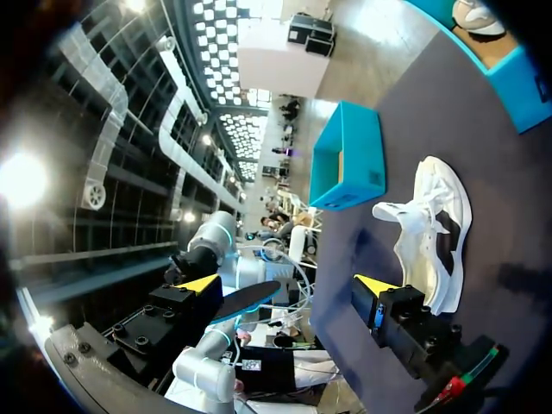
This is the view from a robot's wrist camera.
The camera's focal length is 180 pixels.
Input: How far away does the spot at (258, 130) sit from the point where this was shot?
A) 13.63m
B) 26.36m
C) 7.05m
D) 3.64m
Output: C
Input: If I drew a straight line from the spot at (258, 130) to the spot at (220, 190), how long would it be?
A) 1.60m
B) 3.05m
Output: B
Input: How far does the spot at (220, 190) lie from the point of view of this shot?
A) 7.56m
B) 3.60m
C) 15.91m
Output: A
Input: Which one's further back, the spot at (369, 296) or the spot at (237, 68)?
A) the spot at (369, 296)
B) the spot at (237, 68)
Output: B
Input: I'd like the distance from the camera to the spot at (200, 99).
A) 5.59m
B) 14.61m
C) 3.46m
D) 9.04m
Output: A
